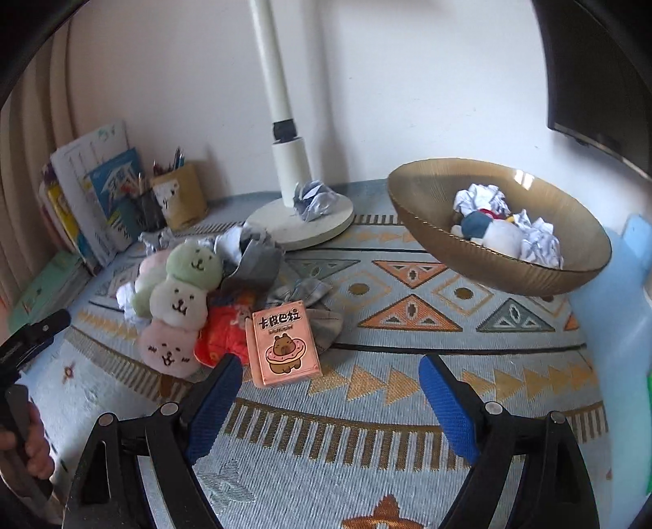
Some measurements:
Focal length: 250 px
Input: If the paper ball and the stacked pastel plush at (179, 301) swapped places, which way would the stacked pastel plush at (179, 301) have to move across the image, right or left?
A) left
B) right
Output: B
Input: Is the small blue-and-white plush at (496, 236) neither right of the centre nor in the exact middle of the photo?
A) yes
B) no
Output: B
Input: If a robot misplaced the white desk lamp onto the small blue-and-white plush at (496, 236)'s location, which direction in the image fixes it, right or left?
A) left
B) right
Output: A
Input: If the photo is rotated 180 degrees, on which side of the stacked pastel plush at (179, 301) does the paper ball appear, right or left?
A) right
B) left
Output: B
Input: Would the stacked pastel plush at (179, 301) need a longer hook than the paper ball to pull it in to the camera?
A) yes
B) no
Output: B
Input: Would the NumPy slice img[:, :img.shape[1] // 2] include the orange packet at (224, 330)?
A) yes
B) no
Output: A
